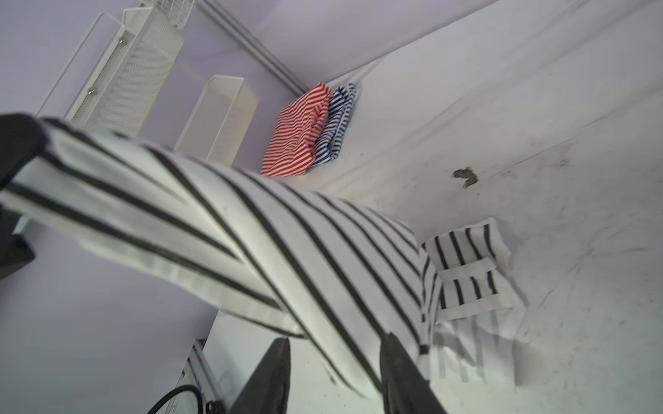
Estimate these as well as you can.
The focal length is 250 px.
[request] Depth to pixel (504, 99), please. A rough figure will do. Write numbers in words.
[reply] Twelve inches
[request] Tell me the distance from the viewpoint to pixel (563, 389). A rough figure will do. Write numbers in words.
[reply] Seven inches
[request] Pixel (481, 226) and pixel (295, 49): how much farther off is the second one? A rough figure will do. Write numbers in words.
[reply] Fifteen inches
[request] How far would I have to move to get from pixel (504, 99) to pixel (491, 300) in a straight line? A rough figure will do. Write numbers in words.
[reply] Nine inches
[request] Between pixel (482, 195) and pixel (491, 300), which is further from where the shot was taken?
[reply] Pixel (482, 195)
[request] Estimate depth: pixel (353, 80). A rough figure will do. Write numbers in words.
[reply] Twenty-three inches
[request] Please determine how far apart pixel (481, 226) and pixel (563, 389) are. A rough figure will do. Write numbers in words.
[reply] Five inches
